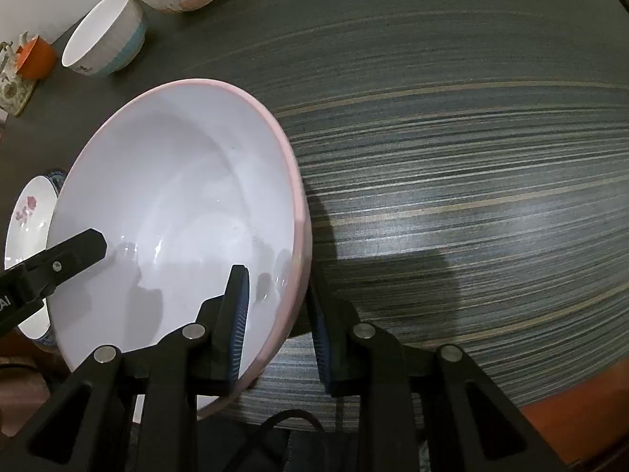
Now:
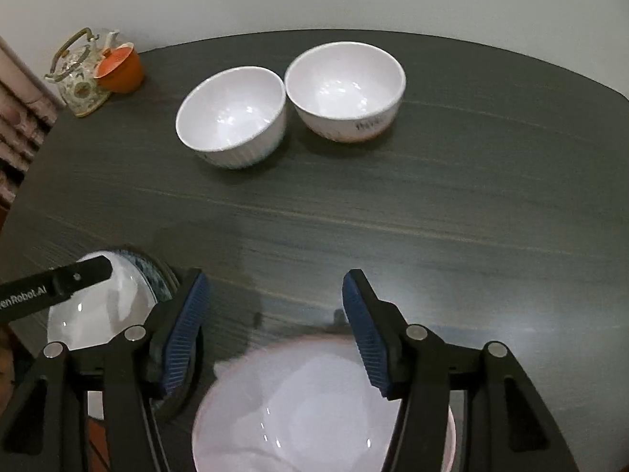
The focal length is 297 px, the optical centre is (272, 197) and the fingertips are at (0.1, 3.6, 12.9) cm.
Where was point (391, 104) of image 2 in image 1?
out of view
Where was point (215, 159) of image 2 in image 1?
[90, 66]
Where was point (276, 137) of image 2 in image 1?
[133, 29]
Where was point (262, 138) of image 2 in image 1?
[117, 31]
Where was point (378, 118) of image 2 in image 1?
out of view
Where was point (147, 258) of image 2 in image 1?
[58, 171]
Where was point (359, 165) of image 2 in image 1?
[209, 22]
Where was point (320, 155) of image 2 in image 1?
[179, 30]
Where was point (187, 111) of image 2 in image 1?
[71, 46]
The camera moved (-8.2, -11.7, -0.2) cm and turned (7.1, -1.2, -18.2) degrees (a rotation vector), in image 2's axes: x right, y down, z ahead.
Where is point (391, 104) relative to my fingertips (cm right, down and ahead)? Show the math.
Same point in image 1: out of view, so can't triangulate
Estimated depth ≈ 21.4 cm
Right of the camera ≈ 9.5 cm
Down from the camera ≈ -7.4 cm
From the fingertips = (right, down, depth) − fingertips = (9.5, -7.4, 21.4) − (0.1, 3.6, 12.9) = (9.4, -11.0, 8.5) cm
If I closed now, would that point be between the fingertips? no
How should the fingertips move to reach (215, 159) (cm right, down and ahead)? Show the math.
Same point in image 1: (90, 66)
Lens distortion: too large to triangulate
Estimated depth ≈ 25.3 cm
Right of the camera ≈ -5.0 cm
Down from the camera ≈ -3.3 cm
From the fingertips = (right, down, depth) − fingertips = (-5.0, -3.3, 25.3) − (0.1, 3.6, 12.9) = (-5.1, -6.9, 12.4) cm
If I closed now, would that point be between the fingertips? no
